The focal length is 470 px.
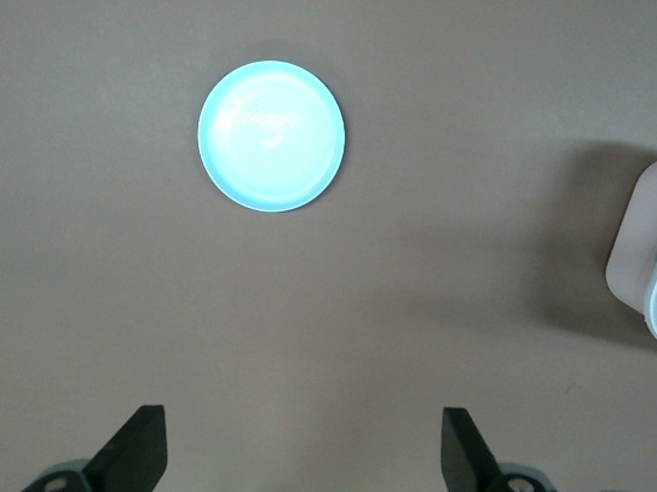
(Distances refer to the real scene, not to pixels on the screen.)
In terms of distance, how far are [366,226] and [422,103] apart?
0.172 metres

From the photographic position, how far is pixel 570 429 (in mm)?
665

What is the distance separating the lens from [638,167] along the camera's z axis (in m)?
0.597

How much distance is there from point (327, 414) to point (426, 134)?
413 millimetres

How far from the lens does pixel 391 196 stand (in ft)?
2.022

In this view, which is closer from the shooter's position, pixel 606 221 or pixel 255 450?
pixel 606 221

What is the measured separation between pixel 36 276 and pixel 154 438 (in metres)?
0.623

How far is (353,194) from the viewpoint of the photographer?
618 mm

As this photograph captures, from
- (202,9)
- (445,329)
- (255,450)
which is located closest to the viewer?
(202,9)

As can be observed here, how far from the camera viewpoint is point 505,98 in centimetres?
58.9

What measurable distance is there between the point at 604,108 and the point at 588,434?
0.456 meters

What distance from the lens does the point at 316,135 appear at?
596 mm

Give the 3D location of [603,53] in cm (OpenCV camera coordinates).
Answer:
(33.9, -23.7, 57.6)

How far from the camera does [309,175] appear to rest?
1.990 feet

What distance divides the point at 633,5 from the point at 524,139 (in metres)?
0.197

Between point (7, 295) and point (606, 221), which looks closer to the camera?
point (606, 221)

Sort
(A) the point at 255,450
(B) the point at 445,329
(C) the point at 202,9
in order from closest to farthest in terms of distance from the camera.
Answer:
(C) the point at 202,9, (B) the point at 445,329, (A) the point at 255,450

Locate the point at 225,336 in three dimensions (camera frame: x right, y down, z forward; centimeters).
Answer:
(-14.5, 12.8, 65.9)

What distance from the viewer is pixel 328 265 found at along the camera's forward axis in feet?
2.086

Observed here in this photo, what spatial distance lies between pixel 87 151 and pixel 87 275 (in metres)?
0.169

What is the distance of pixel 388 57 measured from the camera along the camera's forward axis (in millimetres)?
586

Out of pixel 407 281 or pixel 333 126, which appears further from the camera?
pixel 407 281

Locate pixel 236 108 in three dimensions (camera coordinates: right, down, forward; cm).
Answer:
(-11.5, -17.3, 59.4)
